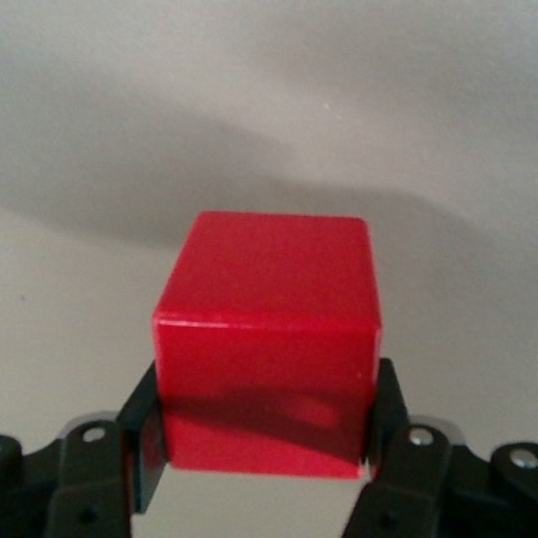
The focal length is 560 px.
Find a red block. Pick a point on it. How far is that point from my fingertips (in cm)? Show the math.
Where the fingertips would meet: pixel (271, 409), depth ~ 16.4 cm
Red block: pixel (268, 322), depth ~ 12.0 cm
Forward = object depth - fingertip depth = 12.0 - 16.4 = -4.4 cm
Right of the fingertips ~ 0.2 cm
Down from the fingertips ~ -3.6 cm
Straight-line distance = sqrt(forward**2 + right**2 + down**2) = sqrt((-4.4)**2 + 0.2**2 + (-3.6)**2) = 5.7 cm
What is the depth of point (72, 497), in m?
0.09
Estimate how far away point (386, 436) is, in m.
0.12
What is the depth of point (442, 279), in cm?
22.7
